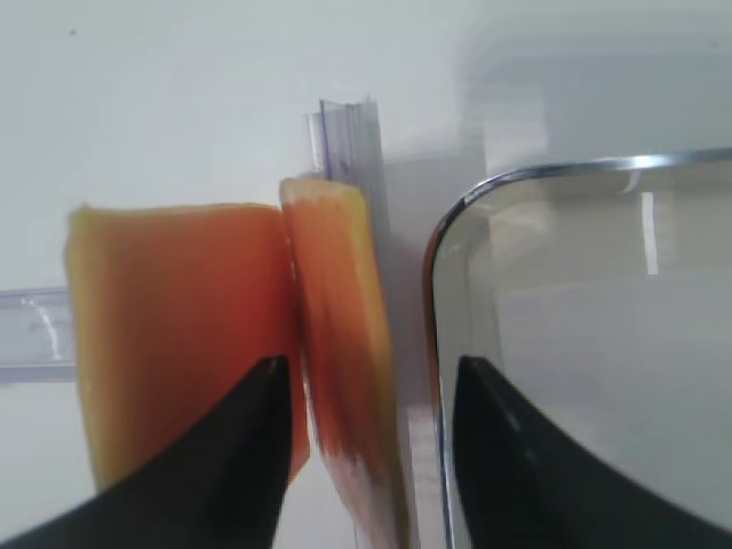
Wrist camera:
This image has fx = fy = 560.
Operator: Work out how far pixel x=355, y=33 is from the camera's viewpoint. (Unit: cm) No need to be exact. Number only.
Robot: 17
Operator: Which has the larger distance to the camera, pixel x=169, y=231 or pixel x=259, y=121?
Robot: pixel x=259, y=121
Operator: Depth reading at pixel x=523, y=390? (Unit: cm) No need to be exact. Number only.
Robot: 18
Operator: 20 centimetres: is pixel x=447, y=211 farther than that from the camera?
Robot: no
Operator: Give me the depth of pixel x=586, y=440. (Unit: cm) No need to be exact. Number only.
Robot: 18
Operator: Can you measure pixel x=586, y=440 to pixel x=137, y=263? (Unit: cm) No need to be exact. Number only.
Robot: 14
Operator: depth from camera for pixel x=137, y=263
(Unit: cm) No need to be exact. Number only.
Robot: 10
